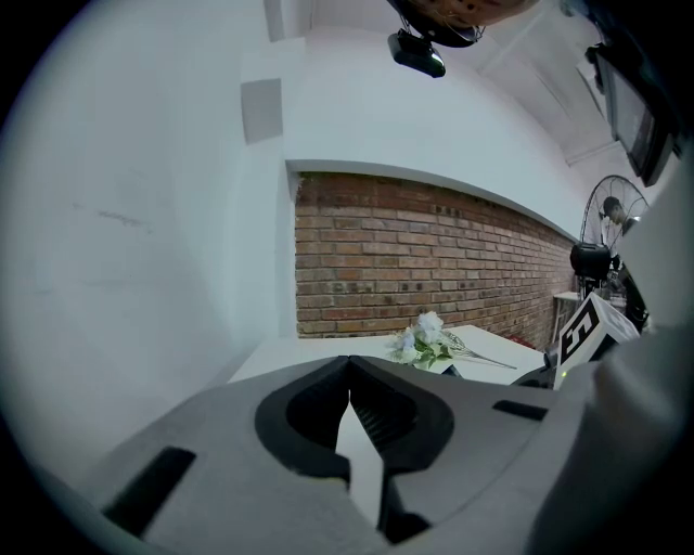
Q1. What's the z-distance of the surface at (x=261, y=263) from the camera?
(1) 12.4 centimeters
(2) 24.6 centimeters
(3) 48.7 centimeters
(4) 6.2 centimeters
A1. 3

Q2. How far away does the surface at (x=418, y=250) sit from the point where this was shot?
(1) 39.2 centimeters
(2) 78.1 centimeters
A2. 2

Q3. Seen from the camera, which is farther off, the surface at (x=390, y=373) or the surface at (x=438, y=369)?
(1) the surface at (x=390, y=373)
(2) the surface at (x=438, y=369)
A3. 2

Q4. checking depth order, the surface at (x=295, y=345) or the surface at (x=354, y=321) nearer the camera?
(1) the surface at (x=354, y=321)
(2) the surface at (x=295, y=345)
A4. 2

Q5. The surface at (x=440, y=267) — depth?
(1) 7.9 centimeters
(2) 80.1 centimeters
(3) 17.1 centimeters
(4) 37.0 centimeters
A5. 2

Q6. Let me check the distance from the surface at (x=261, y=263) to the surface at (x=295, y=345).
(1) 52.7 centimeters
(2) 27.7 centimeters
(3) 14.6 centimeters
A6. 2

